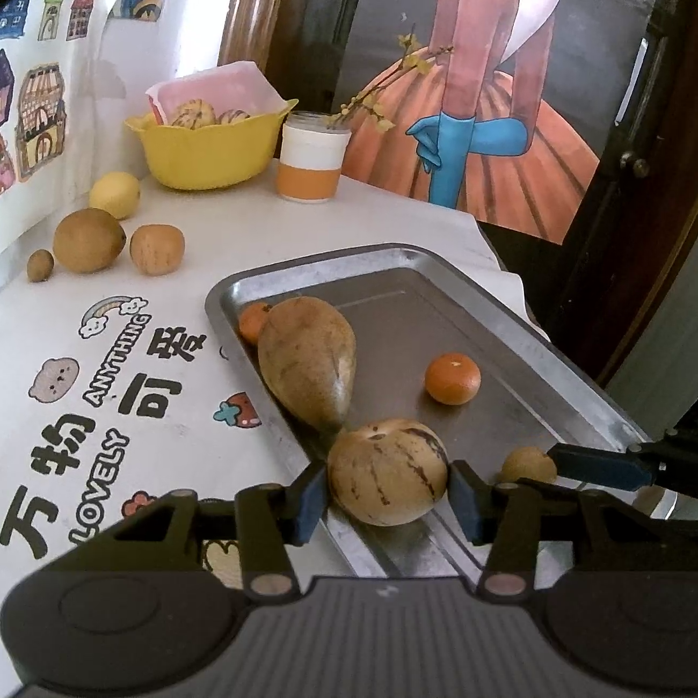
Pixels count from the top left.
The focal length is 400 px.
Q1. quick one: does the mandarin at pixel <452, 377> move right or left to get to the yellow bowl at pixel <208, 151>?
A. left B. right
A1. A

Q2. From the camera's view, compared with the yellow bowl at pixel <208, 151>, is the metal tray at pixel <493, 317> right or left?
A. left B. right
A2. B

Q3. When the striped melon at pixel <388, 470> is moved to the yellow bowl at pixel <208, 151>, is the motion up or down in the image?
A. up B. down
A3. A

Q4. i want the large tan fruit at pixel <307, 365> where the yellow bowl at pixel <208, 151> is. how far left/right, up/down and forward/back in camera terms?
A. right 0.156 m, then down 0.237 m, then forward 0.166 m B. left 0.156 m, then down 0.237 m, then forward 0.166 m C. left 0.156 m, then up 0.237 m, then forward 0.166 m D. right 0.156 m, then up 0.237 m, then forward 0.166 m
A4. C

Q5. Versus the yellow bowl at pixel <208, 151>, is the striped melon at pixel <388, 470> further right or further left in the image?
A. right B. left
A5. A

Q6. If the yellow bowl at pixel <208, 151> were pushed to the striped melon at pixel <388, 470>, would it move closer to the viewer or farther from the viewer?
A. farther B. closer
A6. B

